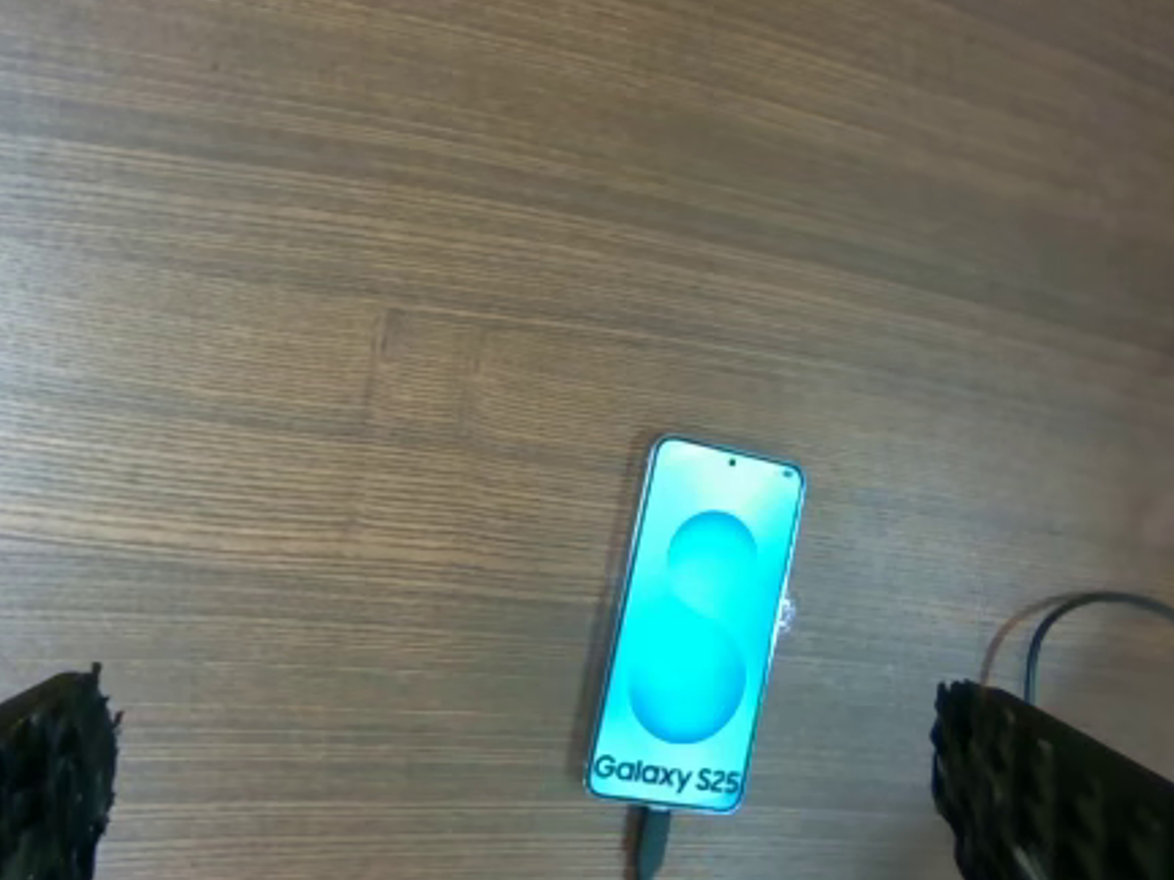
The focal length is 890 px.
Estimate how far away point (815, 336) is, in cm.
38.6
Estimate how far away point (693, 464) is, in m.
0.359
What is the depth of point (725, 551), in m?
0.361
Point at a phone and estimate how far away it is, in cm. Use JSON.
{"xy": [723, 494], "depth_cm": 36.2}
